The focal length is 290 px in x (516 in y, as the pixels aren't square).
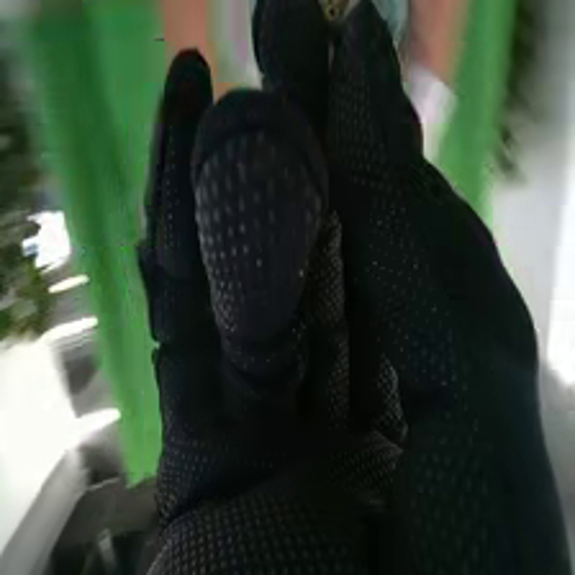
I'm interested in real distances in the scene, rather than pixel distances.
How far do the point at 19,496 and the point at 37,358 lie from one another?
0.618 m

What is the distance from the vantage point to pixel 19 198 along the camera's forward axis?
2.043 metres

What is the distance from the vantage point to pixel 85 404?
114.34 inches

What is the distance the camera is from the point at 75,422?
2.892m

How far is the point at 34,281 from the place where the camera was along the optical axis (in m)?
2.174

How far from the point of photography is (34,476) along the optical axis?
2372 mm

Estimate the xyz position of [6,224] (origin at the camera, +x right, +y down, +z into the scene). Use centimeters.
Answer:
(-200.5, -24.1, 203.3)

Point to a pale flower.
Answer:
[391,16]

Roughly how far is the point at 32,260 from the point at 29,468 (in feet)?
3.184

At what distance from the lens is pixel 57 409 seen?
2641 mm

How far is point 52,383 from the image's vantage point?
8.540 ft

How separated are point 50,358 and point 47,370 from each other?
0.239ft

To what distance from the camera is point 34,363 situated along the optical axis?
8.001ft

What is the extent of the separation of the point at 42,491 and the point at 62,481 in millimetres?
212

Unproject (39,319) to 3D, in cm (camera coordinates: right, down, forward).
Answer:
(-194.4, 14.9, 222.7)
